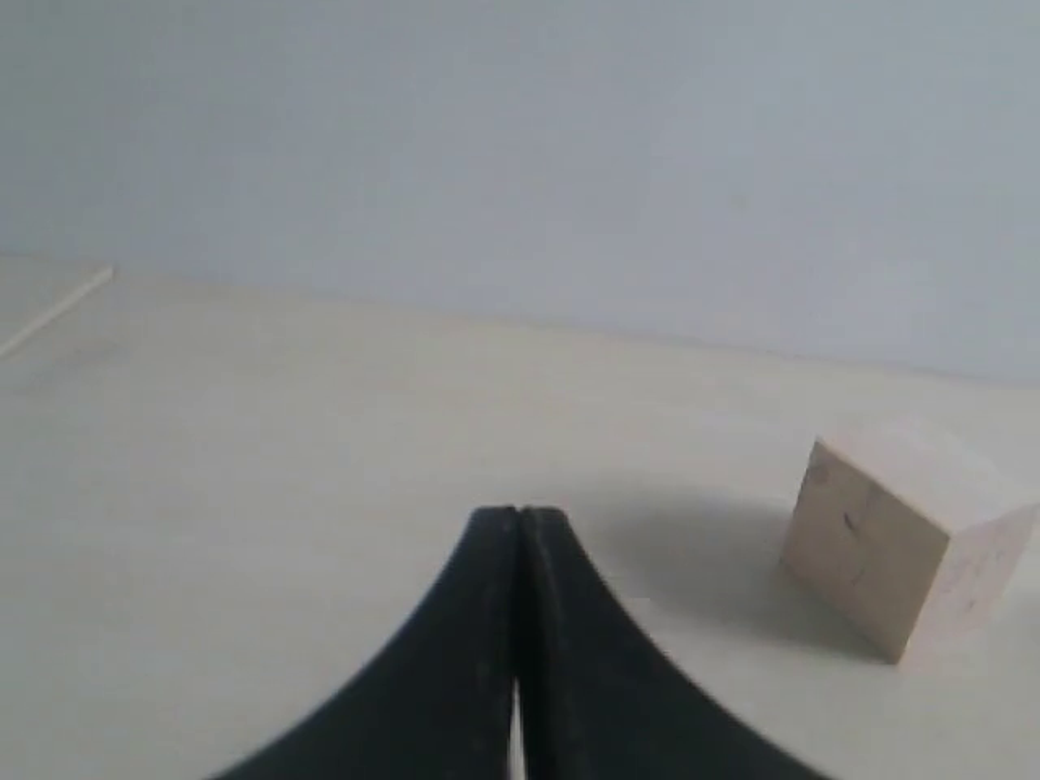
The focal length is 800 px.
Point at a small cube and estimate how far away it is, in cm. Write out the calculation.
Position in the image: (907, 535)
Opposite edges: (842, 612), (961, 443)
Size in pixels = √((961 − 842)² + (612 − 443)²) = 207 px
Physical size ≈ 10.5 cm
Distance from the camera = focal length × physical size ÷ size in pixels = 800 × 10.5 ÷ 207 = 40.6 cm
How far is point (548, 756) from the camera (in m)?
0.070
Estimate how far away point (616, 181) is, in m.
0.637
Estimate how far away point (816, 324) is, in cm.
68.4
